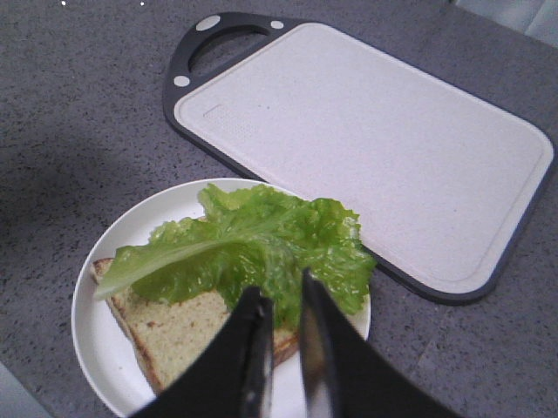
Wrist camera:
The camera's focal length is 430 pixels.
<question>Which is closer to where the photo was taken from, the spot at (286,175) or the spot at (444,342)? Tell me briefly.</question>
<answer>Looks like the spot at (444,342).</answer>
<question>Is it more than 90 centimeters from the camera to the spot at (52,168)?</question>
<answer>no</answer>
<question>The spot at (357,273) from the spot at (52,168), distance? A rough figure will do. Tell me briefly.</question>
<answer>25 centimeters</answer>
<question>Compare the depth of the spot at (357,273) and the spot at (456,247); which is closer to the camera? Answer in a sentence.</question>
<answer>The nearer one is the spot at (357,273).</answer>
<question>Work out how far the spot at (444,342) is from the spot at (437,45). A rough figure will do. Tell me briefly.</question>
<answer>Looks like 38 centimeters.</answer>
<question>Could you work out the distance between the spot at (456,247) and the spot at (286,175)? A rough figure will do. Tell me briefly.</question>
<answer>~14 centimeters</answer>
